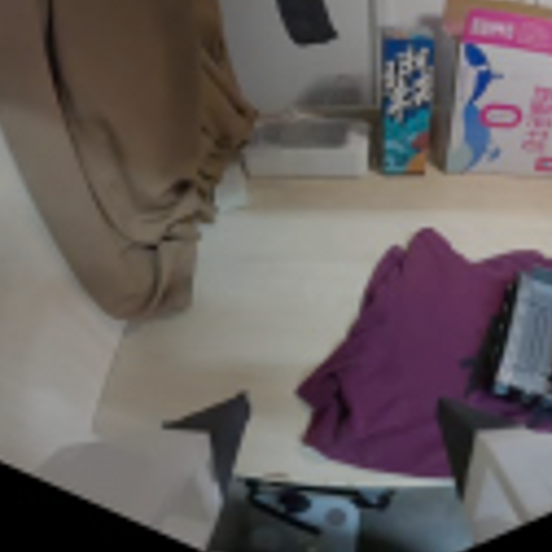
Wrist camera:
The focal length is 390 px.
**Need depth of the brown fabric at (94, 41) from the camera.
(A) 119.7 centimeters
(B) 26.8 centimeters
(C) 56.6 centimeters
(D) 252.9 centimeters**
(B)

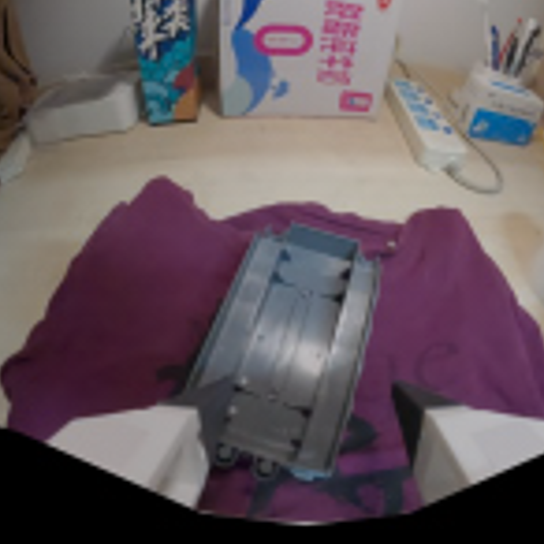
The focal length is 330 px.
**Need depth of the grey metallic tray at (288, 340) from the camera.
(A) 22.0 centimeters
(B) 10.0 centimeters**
(A)

